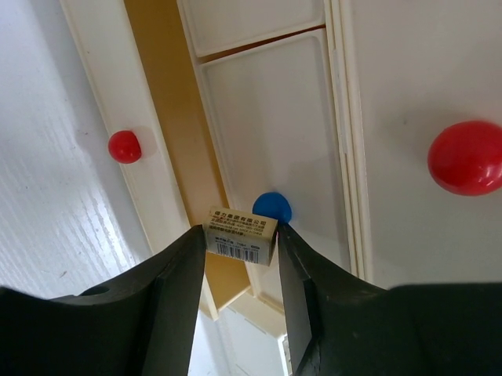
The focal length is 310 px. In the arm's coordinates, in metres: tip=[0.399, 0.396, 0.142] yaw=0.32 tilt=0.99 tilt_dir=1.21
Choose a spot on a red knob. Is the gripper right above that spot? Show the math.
Red knob: at (464, 160)
Where the gripper would land: (202, 218)
Error right in the picture ≈ -0.004 m
Error up in the picture ≈ 0.038 m
Picture right, in the arm's axes = (cos(yaw), sin(yaw)) = (cos(0.32), sin(0.32)) = (0.949, 0.315)
Picture up, in the arm's axes = (-sin(yaw), cos(yaw)) = (-0.315, 0.949)
Move = error right · picture right + error up · picture up = -0.004 · (0.949, 0.315) + 0.038 · (-0.315, 0.949) = (-0.016, 0.035) m
Goal = tip + move = (0.399, 0.396) + (-0.016, 0.035) = (0.383, 0.431) m
Distance to move = √((-0.016)² + 0.035²) = 0.038 m
Lined up (within 0.02 m)? 0.038 ≥ 0.02, so no
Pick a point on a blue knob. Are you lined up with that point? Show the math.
Blue knob: at (272, 205)
Where the gripper would land: (202, 218)
Error right in the picture ≈ 0.010 m
Error up in the picture ≈ 0.012 m
Picture right, in the arm's axes = (cos(yaw), sin(yaw)) = (cos(0.32), sin(0.32)) = (0.949, 0.315)
Picture up, in the arm's axes = (-sin(yaw), cos(yaw)) = (-0.315, 0.949)
Move = error right · picture right + error up · picture up = 0.010 · (0.949, 0.315) + 0.012 · (-0.315, 0.949) = (0.006, 0.015) m
Goal = tip + move = (0.399, 0.396) + (0.006, 0.015) = (0.405, 0.411) m
Distance to move = √(0.006² + 0.015²) = 0.016 m
Lined up (within 0.02 m)? 0.016 < 0.02, so yes
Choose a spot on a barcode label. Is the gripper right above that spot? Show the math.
Barcode label: at (246, 254)
Where the gripper would land: (202, 218)
Error right in the picture ≈ -0.006 m (measured in the arm's xy plane; from this camera angle, the point appears right of the landing spot)
Error up in the picture ≈ -0.008 m
Picture right, in the arm's axes = (cos(yaw), sin(yaw)) = (cos(0.32), sin(0.32)) = (0.949, 0.315)
Picture up, in the arm's axes = (-sin(yaw), cos(yaw)) = (-0.315, 0.949)
Move = error right · picture right + error up · picture up = -0.006 · (0.949, 0.315) + (-0.008) · (-0.315, 0.949) = (-0.003, -0.009) m
Goal = tip + move = (0.399, 0.396) + (-0.003, -0.009) = (0.396, 0.387) m
Distance to move = √((-0.003)² + (-0.009)²) = 0.009 m
Lined up (within 0.02 m)? 0.009 < 0.02, so yes
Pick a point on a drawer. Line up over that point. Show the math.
Drawer: at (222, 25)
Where the gripper would land: (202, 218)
Error right in the picture ≈ -0.008 m (measured in the arm's xy plane; from this camera angle, the point appears right of the landing spot)
Error up in the picture ≈ 0.091 m
Picture right, in the arm's axes = (cos(yaw), sin(yaw)) = (cos(0.32), sin(0.32)) = (0.949, 0.315)
Picture up, in the arm's axes = (-sin(yaw), cos(yaw)) = (-0.315, 0.949)
Move = error right · picture right + error up · picture up = -0.008 · (0.949, 0.315) + 0.091 · (-0.315, 0.949) = (-0.036, 0.084) m
Goal = tip + move = (0.399, 0.396) + (-0.036, 0.084) = (0.363, 0.480) m
Distance to move = √((-0.036)² + 0.084²) = 0.091 m
Lined up already (within 0.02 m)? 0.091 ≥ 0.02, so no
